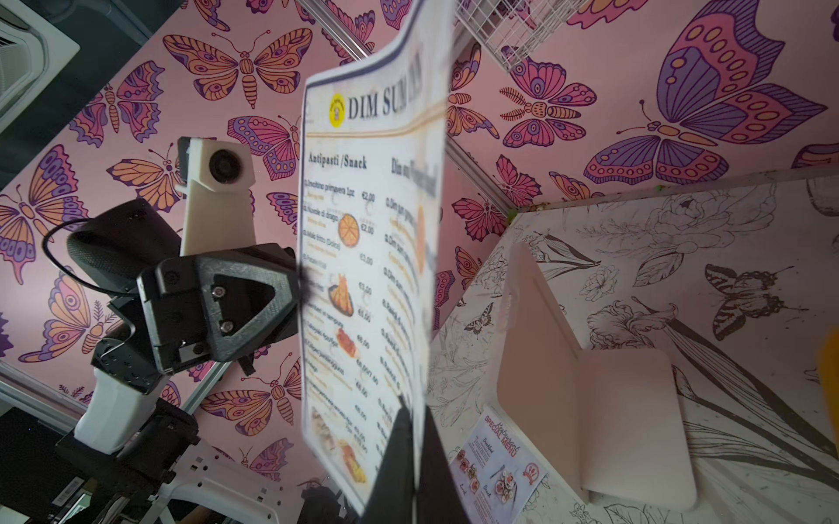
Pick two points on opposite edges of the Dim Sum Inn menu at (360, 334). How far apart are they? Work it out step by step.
Actual size ≈ 18.4 cm
Edge pixels: (350, 501), (379, 51)
Apparent size = √((379 − 350)² + (501 − 51)²) = 451 px
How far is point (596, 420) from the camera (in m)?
0.335
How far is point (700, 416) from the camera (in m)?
0.284
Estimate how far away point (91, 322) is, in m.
0.655
